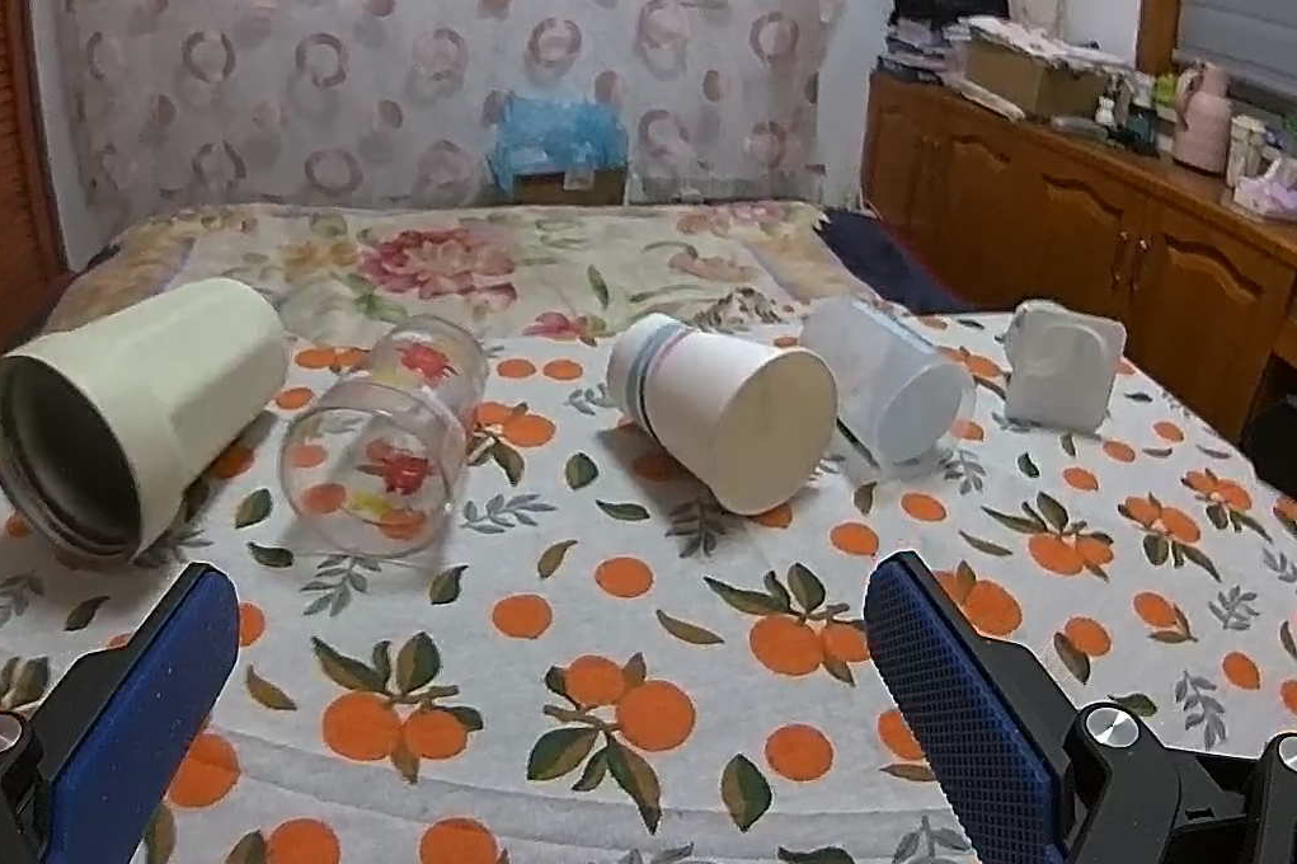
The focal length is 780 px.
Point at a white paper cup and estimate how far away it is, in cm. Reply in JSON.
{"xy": [748, 413], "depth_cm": 28.5}
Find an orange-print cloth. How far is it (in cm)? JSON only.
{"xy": [572, 820], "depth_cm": 18.7}
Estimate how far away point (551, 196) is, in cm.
200.1
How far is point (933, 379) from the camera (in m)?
0.31
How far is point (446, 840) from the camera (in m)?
0.18
